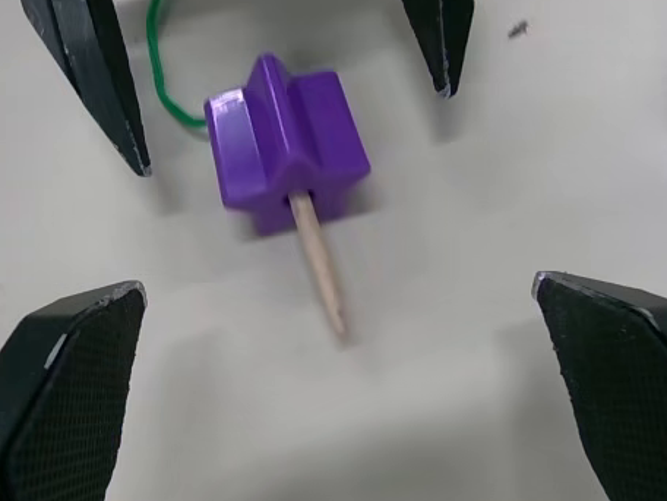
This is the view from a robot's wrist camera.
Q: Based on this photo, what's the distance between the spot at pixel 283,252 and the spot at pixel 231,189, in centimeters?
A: Somewhere around 2.3 cm.
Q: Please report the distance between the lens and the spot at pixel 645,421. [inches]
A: Estimated at 3.0 in.
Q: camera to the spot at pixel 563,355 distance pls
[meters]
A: I'd say 0.097 m.
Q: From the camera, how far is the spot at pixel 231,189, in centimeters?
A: Its depth is about 12.8 cm.
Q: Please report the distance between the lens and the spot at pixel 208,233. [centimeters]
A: 14.5 cm.
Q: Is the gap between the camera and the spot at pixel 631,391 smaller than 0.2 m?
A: Yes.
